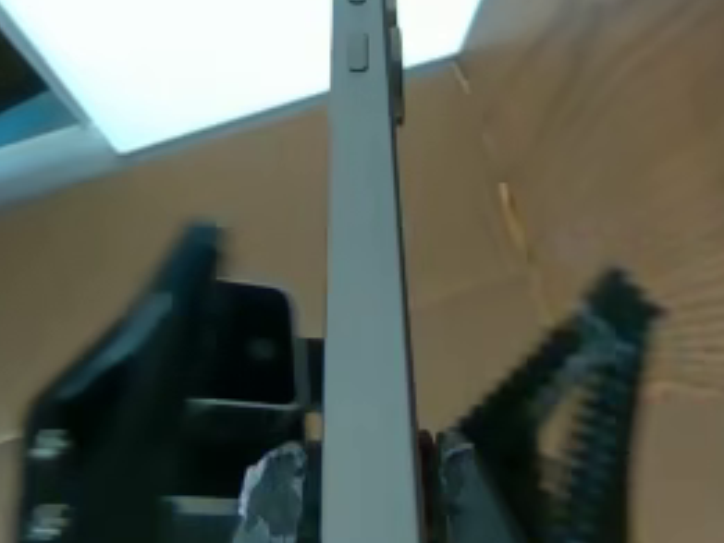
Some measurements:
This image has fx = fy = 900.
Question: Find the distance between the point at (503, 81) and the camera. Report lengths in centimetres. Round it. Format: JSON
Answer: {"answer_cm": 76}

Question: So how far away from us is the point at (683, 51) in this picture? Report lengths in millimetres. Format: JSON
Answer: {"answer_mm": 461}

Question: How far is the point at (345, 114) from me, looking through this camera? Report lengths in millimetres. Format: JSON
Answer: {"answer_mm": 123}

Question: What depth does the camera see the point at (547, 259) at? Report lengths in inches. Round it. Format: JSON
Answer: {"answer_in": 32}

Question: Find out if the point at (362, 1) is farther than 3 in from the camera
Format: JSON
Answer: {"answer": true}

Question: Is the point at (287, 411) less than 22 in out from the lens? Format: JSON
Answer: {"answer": true}

